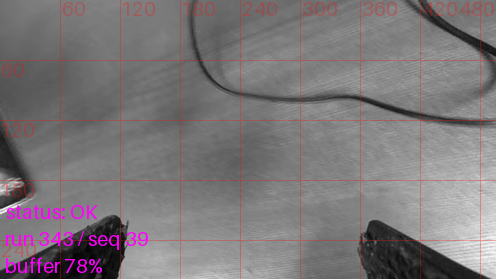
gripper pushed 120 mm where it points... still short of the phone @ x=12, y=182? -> no
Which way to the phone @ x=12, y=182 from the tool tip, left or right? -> left
